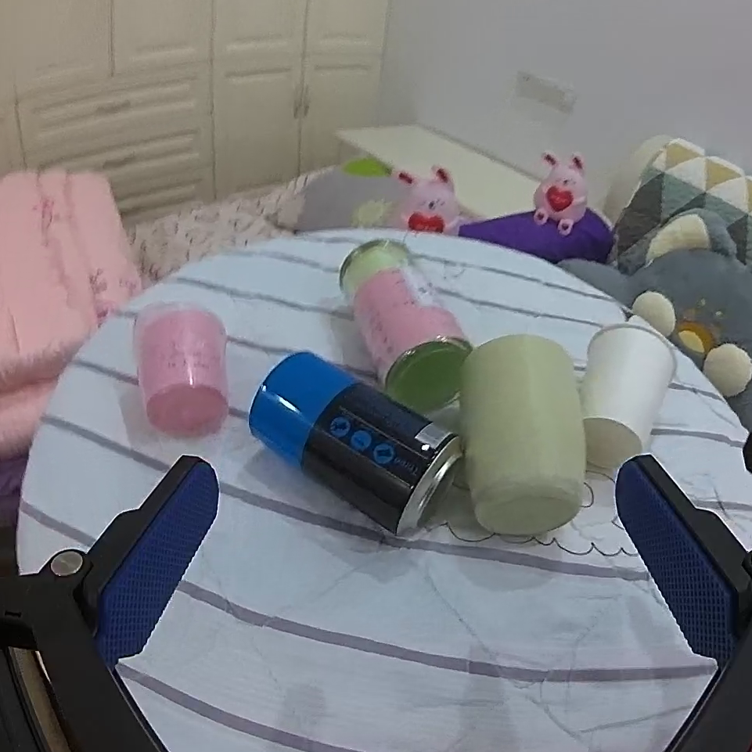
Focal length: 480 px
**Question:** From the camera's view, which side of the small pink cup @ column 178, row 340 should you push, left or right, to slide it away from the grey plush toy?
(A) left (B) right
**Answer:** B

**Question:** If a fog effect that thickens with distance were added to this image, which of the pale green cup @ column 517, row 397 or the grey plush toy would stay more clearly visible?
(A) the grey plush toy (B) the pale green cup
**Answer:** B

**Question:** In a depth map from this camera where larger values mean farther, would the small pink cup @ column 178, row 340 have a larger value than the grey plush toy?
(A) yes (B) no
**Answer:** B

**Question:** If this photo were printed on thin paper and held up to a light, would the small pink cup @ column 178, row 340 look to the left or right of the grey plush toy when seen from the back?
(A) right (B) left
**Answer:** A

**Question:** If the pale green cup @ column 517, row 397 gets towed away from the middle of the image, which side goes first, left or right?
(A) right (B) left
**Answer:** A

